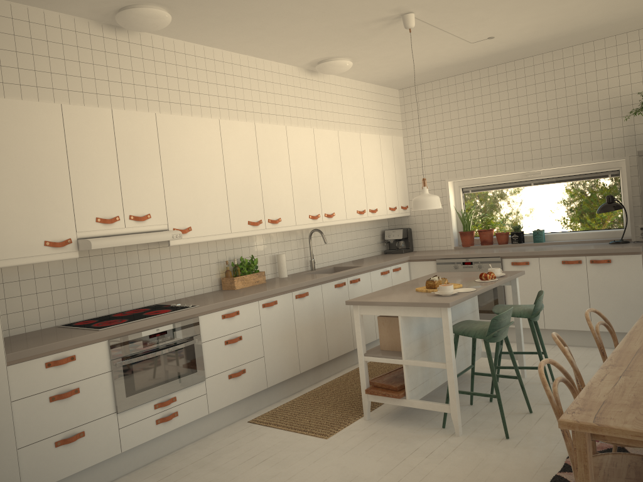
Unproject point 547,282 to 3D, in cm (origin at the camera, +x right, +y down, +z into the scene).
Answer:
(216, 44, 533)

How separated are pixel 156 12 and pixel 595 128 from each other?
4.23m

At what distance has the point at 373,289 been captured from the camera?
222 inches

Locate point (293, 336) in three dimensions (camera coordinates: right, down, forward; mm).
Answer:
(-234, 830, 4659)

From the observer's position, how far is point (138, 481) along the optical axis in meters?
3.35

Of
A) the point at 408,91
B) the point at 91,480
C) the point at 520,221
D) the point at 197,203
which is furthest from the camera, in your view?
the point at 408,91

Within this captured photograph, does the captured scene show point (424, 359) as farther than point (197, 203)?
No

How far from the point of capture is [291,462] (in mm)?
3391

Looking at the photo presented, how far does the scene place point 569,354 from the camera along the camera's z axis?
242 cm

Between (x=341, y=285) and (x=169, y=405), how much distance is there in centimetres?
204

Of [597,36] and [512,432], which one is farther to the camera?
[597,36]

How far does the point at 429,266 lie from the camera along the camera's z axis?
20.0 feet

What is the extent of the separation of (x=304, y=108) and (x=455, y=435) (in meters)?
3.22

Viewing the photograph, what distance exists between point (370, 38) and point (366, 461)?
3.26 metres

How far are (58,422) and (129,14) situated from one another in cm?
246

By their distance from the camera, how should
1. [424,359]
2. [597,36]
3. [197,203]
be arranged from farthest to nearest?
1. [597,36]
2. [197,203]
3. [424,359]

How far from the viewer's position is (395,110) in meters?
6.67

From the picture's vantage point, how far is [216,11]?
370 cm

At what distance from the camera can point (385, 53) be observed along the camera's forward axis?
16.8ft

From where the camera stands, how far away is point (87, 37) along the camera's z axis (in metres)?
3.60

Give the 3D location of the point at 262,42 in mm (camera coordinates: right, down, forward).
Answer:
(-468, -1551, 4437)

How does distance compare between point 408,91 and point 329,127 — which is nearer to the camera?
point 329,127

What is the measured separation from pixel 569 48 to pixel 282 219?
3344mm
